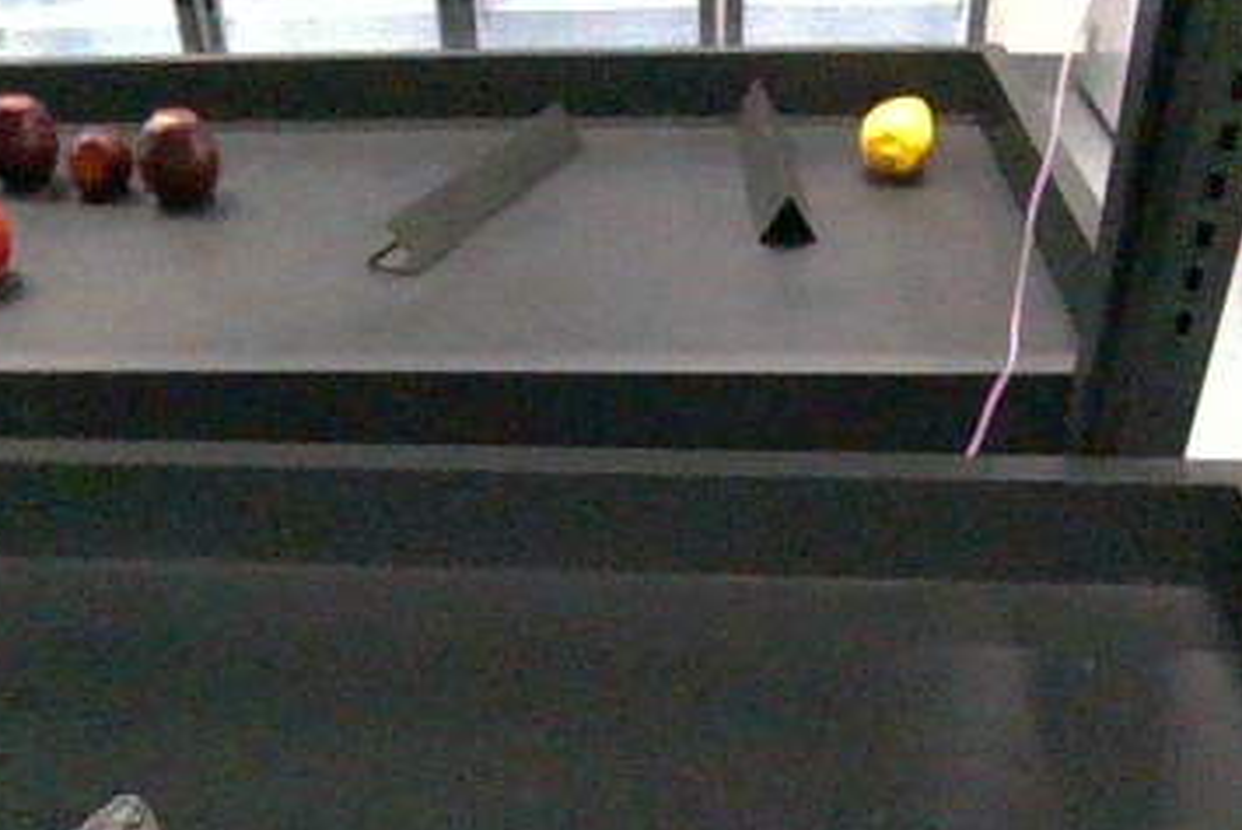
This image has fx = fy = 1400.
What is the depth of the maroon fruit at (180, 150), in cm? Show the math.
True size ≈ 9.3 cm
Edge pixels: (180, 110), (180, 208)
Apparent size = 208 − 110 = 98 px
Distance = focal length × true size ÷ apparent size = 1400 × 9.3 ÷ 98 = 132.9 cm
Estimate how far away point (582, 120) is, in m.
1.56
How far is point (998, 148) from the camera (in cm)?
140.7
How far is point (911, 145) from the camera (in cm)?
134.8
